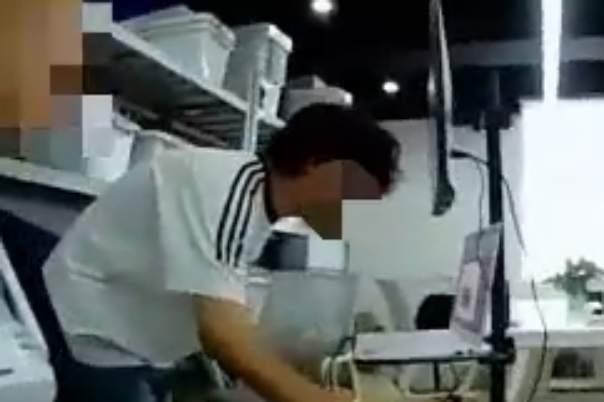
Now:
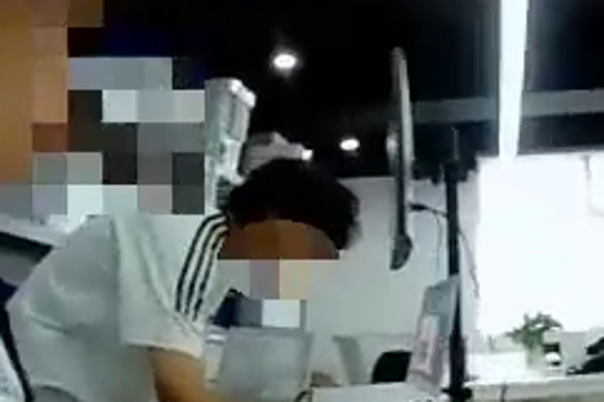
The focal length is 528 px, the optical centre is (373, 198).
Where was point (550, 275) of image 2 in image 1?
[594, 221]
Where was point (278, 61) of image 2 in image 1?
[314, 5]
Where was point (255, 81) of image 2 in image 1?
[292, 26]
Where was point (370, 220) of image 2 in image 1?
[412, 165]
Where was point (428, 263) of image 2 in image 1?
[469, 210]
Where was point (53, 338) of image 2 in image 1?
[93, 288]
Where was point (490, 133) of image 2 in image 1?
[532, 77]
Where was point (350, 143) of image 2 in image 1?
[390, 86]
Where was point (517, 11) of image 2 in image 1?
out of view
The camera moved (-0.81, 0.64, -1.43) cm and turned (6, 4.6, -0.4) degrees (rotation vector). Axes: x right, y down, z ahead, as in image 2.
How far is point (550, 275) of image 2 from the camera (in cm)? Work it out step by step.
In image 1: (594, 221)
Lens distortion: too large to triangulate
Estimated depth ≈ 442.6 cm
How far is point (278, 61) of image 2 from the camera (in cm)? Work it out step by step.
In image 1: (314, 5)
Lens distortion: too large to triangulate
Estimated depth ≈ 369.2 cm
